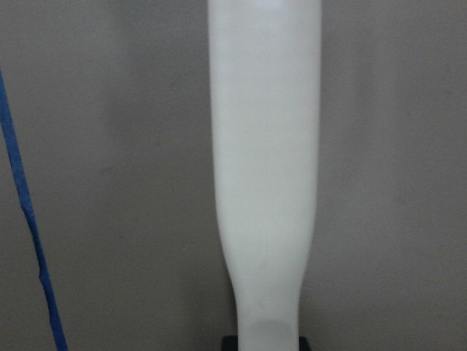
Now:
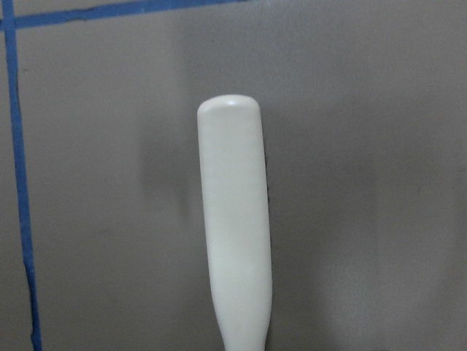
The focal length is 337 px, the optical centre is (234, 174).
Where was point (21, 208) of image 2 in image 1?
[10, 152]
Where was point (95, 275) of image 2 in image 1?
[98, 213]
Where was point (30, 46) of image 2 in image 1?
out of view
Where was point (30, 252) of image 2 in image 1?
[26, 196]
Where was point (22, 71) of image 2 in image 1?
out of view
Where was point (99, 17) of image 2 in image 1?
out of view
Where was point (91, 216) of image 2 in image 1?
[87, 157]
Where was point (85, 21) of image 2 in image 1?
out of view
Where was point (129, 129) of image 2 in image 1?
[118, 63]
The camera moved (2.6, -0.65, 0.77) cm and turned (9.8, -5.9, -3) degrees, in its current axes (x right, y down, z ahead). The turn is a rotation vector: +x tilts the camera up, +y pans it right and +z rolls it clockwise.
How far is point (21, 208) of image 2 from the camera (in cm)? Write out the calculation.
Same point in image 1: (10, 152)
Lens distortion: small
Corrected for the turn = (10, 152) rotated by (-9.8, 5.9, 3) degrees = (57, 199)
Disparity in x = 57 - 21 = 36 px
Pixels from centre = 57 - 234 = -177 px
Depth = (focal length * move right - pixels from centre * move ahead) / disparity = (337 * 2.6 - (-177) * 0.77) / 36 = (876.2 - (-136.29)) / 36 = 1012.49 / 36 = 28.1 cm
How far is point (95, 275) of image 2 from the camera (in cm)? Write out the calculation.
Same point in image 1: (98, 213)
Lens distortion: small
Corrected for the turn = (98, 213) rotated by (-9.8, 5.9, 3) degrees = (130, 264)
Disparity in x = 130 - 95 = 35 px
Pixels from centre = 130 - 234 = -104 px
Depth = (focal length * move right - pixels from centre * move ahead) / disparity = (337 * 2.6 - (-104) * 0.77) / 35 = (876.2 - (-80.08)) / 35 = 956.28 / 35 = 27.3 cm
